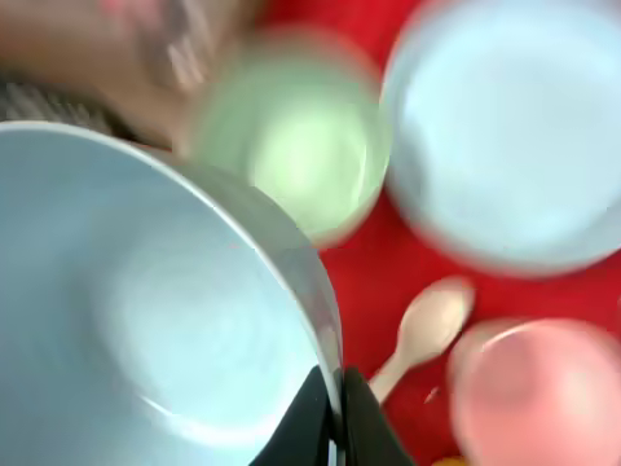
Question: Depth reading at the bowl near 118,298? Roughly is fine.
Answer: 15 centimetres

Question: Depth to the point at 374,202, please. Roughly is fine.
Answer: 28 centimetres

Question: How far is the point at 343,117 from me, looking through this camera? Roughly is fine.
Answer: 29 centimetres

Question: Is it the point at 510,334 or the point at 86,259 that's farther from the camera?
Answer: the point at 510,334

Question: Need depth of the point at 446,158 from the camera. Roughly is fine.
Answer: 27 centimetres

Question: which is nearer, the point at 546,281 or the point at 554,391
Answer: the point at 554,391

